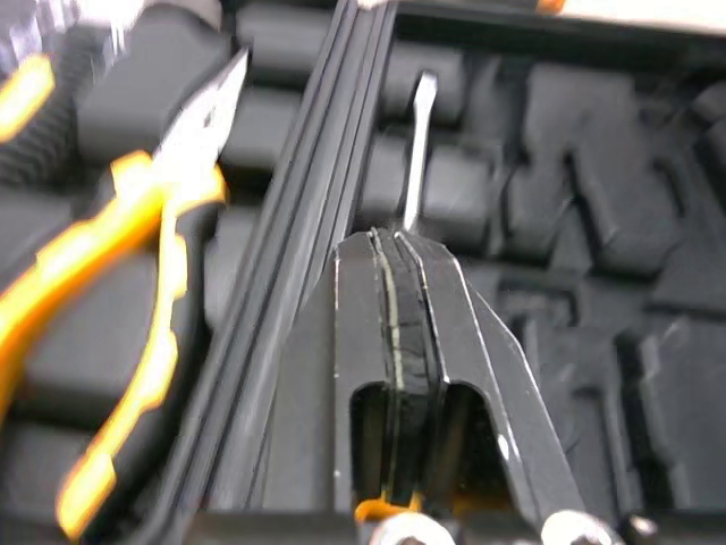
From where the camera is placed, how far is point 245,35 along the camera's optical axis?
7.67 inches

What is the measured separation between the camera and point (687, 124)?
176 mm

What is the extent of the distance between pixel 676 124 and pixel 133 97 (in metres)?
0.212

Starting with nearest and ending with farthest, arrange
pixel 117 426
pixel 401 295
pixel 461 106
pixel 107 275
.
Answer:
1. pixel 401 295
2. pixel 117 426
3. pixel 107 275
4. pixel 461 106

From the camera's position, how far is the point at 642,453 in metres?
0.108

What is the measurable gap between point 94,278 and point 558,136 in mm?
164

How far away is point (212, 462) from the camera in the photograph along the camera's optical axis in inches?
3.55

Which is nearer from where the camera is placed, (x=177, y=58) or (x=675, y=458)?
(x=675, y=458)

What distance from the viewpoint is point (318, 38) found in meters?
0.193

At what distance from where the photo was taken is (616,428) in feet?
0.370

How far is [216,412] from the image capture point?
0.316ft

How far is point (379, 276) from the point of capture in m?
0.070

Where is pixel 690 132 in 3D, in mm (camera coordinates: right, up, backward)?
(128, 54, -173)

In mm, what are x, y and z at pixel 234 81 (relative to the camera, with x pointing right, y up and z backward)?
(-52, 76, -177)

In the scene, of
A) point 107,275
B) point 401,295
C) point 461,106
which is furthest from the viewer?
point 461,106

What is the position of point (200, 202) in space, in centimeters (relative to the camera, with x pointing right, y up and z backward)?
(-5.0, 2.1, -13.6)

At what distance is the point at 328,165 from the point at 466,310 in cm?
9.5

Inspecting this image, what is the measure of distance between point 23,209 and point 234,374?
0.299 ft

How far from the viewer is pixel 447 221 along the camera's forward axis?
5.63 inches

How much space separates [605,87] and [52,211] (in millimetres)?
212

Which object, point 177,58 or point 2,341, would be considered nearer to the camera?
point 2,341

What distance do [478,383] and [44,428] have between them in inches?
4.11

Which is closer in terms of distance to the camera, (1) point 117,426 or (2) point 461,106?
(1) point 117,426
